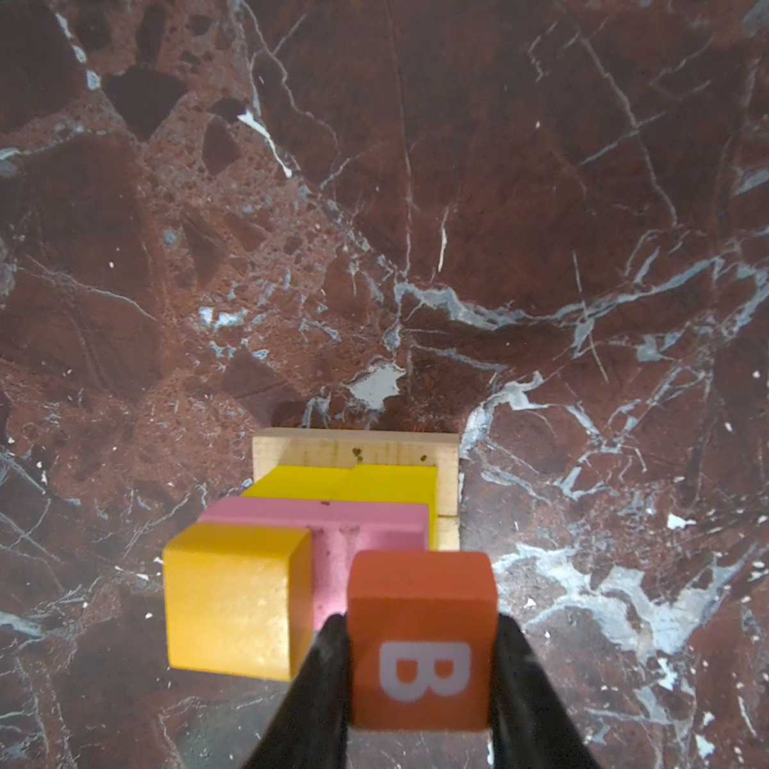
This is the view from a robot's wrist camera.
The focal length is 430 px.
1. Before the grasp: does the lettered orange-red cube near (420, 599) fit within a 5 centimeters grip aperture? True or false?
true
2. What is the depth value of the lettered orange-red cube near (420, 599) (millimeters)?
It's about 84 millimeters away.
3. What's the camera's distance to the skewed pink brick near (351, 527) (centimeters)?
That's 11 centimeters.
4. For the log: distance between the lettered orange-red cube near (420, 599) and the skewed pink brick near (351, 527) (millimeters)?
About 31 millimeters apart.
